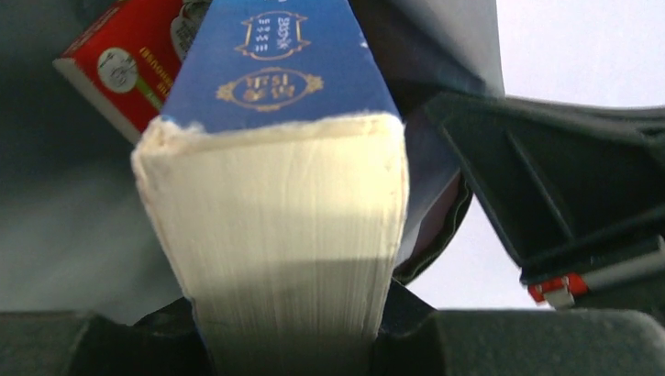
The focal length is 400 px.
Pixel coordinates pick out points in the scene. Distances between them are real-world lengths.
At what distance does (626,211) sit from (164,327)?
0.16 meters

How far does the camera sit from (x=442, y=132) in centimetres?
17.4

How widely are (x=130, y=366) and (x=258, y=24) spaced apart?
0.238 ft

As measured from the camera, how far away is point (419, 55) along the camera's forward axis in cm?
17.3

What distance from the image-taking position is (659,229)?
13.0 cm

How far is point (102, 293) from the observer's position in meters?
0.24

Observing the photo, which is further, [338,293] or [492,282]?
[492,282]

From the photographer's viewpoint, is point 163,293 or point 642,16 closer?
point 163,293

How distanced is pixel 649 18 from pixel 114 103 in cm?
65.2

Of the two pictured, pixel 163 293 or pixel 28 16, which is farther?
pixel 163 293

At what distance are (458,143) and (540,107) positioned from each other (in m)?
0.03

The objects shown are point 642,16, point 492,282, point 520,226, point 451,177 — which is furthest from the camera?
point 492,282

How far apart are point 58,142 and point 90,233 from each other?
0.06m

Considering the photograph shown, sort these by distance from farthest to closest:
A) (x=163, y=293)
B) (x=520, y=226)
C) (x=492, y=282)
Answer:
(x=492, y=282)
(x=163, y=293)
(x=520, y=226)

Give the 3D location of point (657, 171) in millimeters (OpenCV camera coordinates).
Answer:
(109, -6, 133)

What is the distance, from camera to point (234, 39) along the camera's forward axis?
79 millimetres

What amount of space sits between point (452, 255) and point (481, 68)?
55.9 cm

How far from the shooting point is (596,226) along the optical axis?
0.14m

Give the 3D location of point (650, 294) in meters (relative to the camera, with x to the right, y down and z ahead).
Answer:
(0.106, 0.036, 0.132)

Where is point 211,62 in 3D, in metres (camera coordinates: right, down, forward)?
(-0.021, -0.022, 0.070)

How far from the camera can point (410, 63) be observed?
0.18 metres

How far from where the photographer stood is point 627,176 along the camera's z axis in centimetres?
14.0

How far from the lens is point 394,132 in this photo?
0.05 meters
